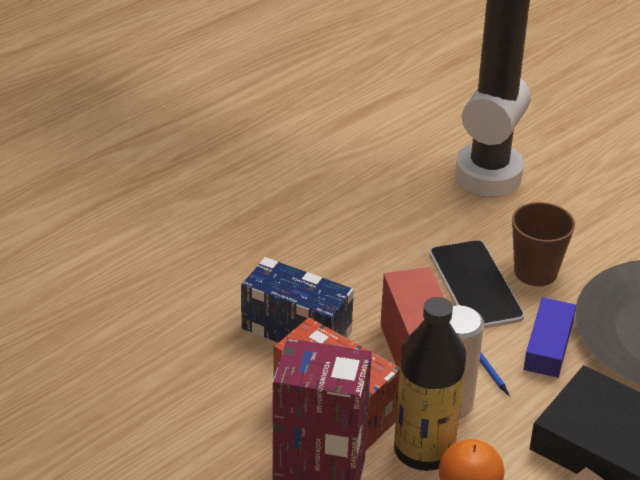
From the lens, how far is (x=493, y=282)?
184.3 cm

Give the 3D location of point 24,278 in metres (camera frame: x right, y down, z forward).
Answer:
(-0.373, 0.049, 1.842)

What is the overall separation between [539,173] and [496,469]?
61.1 cm

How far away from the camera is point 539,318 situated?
176.0 cm

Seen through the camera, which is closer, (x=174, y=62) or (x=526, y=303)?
(x=526, y=303)

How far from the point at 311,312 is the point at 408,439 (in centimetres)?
20.4

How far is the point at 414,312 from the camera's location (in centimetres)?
168.4

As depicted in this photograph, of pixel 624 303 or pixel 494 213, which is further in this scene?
pixel 494 213

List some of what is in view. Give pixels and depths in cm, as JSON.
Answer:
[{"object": "bottle", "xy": [429, 388], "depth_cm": 152.8}, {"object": "box", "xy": [292, 301], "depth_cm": 171.0}]

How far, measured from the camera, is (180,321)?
1.786 m

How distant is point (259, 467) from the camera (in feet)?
5.271

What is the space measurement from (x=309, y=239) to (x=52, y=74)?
21.51 inches

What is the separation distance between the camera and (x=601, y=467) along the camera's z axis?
157.9cm

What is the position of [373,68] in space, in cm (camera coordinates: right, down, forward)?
(8.2, -26.3, 223.7)

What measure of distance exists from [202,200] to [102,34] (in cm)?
45.8

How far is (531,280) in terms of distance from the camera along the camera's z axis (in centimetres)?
184.6

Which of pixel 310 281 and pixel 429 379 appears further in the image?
pixel 310 281

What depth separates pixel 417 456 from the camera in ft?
5.236
